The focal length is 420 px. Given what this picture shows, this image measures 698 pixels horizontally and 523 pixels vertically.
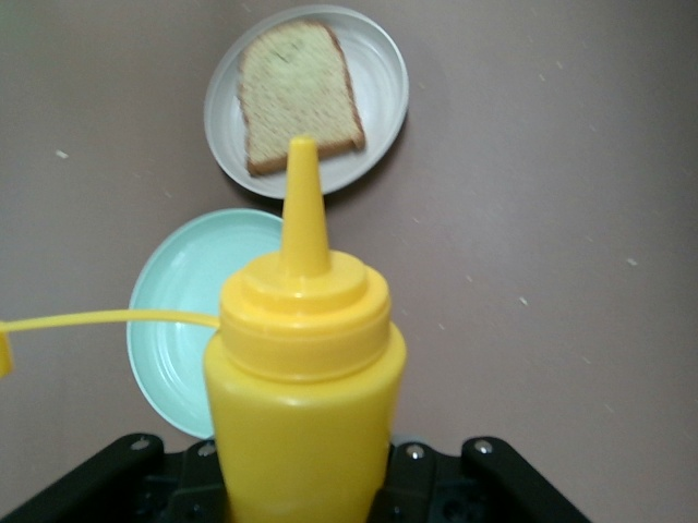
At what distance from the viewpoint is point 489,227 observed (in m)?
0.36

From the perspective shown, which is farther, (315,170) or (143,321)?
(143,321)

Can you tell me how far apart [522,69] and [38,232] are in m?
0.53

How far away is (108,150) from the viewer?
1.528ft

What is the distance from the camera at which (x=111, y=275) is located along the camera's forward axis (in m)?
0.43

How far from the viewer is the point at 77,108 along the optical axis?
49.0 centimetres

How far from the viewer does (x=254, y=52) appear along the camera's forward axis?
1.375 feet

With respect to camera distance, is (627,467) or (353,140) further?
(353,140)

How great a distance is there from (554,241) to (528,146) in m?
0.09

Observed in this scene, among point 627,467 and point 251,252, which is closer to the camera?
point 627,467

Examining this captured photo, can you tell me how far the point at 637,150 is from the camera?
1.135 ft

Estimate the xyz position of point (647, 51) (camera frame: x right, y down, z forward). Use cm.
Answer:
(25.6, -18.4, 36.2)

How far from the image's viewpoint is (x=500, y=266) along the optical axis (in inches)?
13.78

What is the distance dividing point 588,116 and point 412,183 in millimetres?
160

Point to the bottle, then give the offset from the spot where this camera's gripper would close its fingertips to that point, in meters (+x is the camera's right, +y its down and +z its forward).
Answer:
(305, 372), offset (0.002, -0.039, -0.082)

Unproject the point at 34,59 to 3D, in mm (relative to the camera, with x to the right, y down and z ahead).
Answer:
(-396, -255, 523)

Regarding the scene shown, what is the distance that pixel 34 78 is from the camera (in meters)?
0.52

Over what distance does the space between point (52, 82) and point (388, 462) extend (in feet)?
2.00
